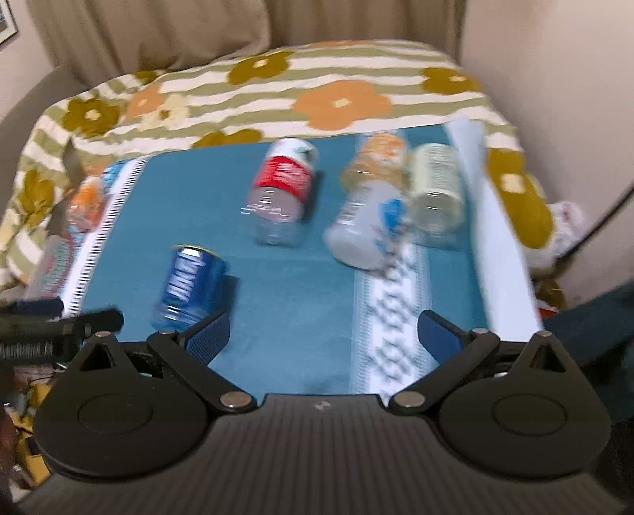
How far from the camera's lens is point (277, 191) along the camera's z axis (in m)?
0.301

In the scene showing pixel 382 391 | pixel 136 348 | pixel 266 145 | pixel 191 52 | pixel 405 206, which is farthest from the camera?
pixel 191 52

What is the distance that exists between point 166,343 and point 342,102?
2.780 feet

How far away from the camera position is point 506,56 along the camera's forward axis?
2.388 feet

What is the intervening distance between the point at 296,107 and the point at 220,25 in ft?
2.554

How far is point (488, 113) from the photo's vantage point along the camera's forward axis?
25.48 inches

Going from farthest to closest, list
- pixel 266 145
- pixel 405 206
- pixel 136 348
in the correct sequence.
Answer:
pixel 266 145
pixel 405 206
pixel 136 348

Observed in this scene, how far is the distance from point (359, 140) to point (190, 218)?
266 mm

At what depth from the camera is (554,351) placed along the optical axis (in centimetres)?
6.4

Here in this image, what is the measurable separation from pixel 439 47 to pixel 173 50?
138.5 cm

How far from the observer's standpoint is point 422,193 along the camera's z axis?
0.277 m

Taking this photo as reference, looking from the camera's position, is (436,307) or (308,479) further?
(436,307)

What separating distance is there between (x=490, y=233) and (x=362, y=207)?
12.8 cm

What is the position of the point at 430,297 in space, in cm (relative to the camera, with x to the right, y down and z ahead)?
(10.8, 5.4, 27.5)

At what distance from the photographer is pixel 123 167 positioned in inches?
18.79

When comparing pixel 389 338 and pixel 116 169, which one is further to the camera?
pixel 116 169

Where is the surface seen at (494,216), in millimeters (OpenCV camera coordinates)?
(170, -26, 254)

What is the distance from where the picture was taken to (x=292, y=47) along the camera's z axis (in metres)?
1.083

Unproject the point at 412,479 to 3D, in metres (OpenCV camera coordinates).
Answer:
(0.014, 0.038, 0.034)

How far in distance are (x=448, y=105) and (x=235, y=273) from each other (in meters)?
0.730

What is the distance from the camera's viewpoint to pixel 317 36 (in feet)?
3.840

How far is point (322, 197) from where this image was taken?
363 millimetres

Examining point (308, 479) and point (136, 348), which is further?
point (136, 348)
